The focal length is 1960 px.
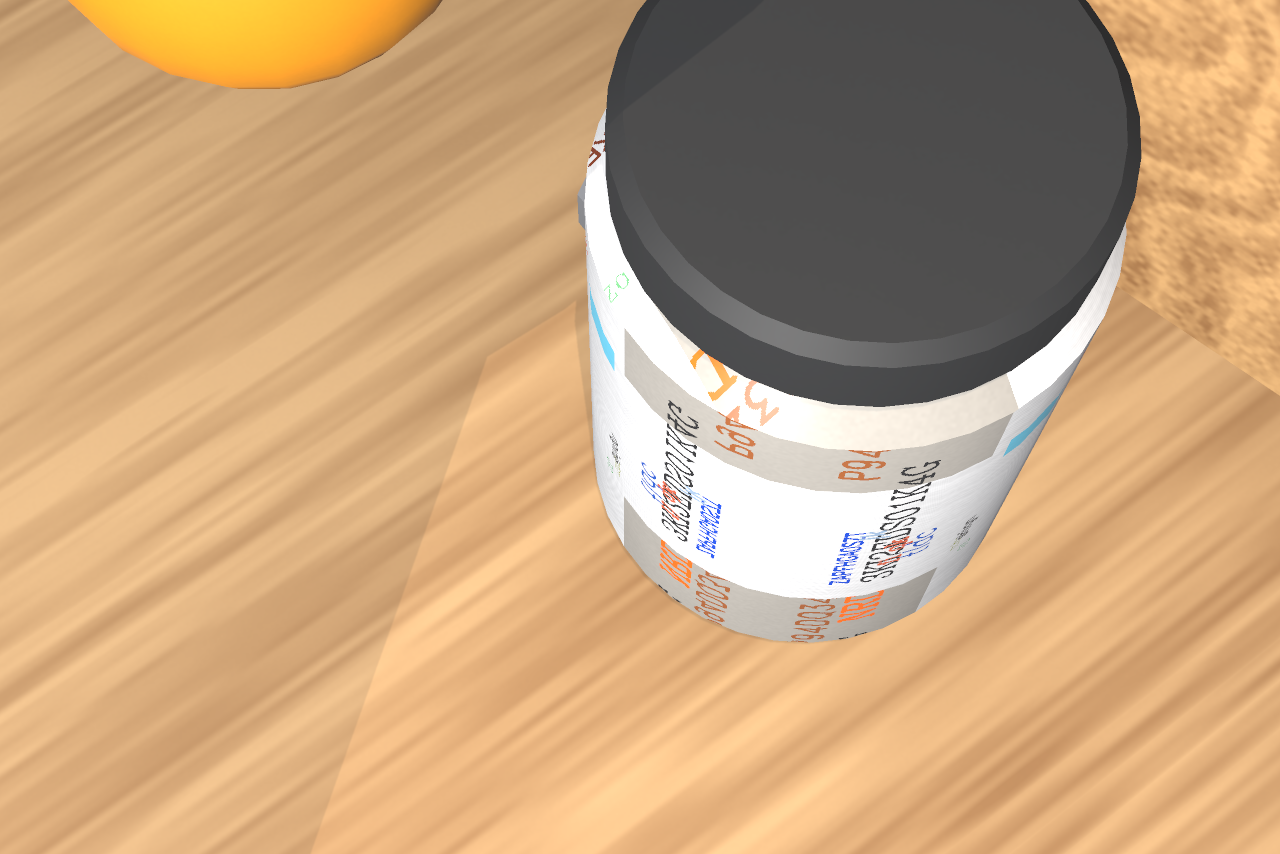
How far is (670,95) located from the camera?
0.718 ft

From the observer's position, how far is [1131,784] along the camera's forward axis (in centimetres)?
30.0

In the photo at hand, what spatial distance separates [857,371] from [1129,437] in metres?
0.124

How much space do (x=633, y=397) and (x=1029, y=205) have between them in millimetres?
58

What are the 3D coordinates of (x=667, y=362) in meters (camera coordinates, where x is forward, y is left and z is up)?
(0.228, -0.003, 0.007)

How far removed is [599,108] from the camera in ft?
1.124

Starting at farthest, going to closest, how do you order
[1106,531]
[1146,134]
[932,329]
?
[1106,531]
[1146,134]
[932,329]

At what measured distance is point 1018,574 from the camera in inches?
12.27

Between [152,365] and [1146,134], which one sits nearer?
[1146,134]

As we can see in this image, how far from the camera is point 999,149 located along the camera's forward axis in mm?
217

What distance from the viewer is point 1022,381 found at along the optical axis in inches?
8.90

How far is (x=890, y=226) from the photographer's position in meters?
0.213

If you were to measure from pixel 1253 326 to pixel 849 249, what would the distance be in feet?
0.413

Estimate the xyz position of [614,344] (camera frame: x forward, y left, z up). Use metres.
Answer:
(0.241, 0.003, 0.010)

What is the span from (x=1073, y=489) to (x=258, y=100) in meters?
0.154

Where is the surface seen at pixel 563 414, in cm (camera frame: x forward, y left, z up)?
(32.1, 1.3, 0.2)

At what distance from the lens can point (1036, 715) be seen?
30.3cm

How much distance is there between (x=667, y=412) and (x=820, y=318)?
0.114 ft

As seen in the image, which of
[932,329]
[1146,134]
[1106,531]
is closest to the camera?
[932,329]

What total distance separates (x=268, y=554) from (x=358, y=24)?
85 mm

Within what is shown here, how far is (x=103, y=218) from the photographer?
33.4 centimetres

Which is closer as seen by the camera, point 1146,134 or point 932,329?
point 932,329

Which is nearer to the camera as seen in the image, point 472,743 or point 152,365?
point 472,743
